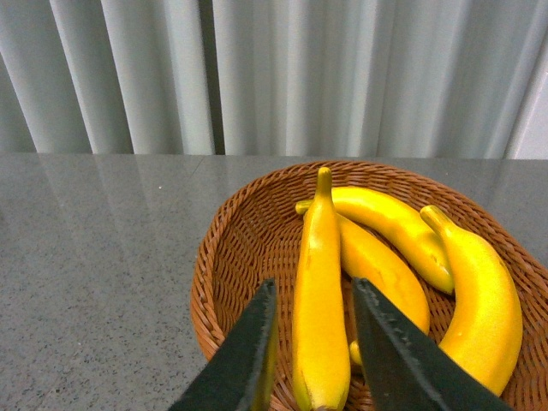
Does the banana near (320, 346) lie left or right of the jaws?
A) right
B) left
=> A
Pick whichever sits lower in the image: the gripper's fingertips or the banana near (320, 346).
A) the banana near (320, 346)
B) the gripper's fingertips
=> A
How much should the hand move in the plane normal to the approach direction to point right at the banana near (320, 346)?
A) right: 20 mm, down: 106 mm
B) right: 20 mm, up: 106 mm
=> A
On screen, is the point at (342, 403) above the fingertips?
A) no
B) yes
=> A
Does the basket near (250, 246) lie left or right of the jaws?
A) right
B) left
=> B
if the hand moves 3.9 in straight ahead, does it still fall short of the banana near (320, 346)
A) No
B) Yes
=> A
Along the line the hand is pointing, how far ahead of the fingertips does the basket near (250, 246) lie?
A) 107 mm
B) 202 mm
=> B
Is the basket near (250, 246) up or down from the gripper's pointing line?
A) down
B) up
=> A
